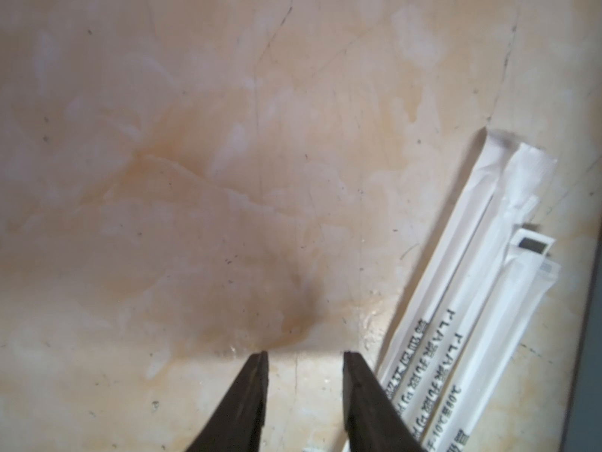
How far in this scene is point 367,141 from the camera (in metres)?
0.106

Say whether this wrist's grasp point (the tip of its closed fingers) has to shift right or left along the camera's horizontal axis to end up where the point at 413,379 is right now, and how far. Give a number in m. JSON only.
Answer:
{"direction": "right", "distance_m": 0.052}

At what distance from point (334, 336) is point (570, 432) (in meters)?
0.114

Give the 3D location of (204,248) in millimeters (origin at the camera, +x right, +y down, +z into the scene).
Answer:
(-43, 9, 113)

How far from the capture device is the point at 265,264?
0.114 metres

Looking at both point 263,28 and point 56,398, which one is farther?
point 56,398

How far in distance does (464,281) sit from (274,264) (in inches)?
3.33

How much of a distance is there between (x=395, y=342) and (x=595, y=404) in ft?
0.262

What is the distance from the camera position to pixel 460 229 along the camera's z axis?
11.0 centimetres

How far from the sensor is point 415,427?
122mm

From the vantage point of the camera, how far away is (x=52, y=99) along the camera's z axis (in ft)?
0.346

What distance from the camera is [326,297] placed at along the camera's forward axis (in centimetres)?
11.5

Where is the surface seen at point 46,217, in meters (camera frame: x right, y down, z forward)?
(-0.111, -0.004, 0.112)

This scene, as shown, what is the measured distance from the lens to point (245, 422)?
66mm

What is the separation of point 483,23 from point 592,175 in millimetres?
75

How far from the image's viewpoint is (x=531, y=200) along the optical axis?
10.7cm

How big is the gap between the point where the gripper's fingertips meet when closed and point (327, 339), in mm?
25

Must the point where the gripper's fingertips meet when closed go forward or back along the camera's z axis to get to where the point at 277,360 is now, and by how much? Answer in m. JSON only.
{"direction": "forward", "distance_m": 0.024}

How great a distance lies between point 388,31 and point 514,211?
0.288 feet

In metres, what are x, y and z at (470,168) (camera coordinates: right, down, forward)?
(0.072, -0.023, 0.106)

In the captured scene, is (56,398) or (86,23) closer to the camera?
(86,23)

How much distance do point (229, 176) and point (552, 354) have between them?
0.163 m

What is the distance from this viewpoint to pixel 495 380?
0.117 metres

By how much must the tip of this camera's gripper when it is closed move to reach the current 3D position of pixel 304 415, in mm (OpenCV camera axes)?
(1, 36, 27)
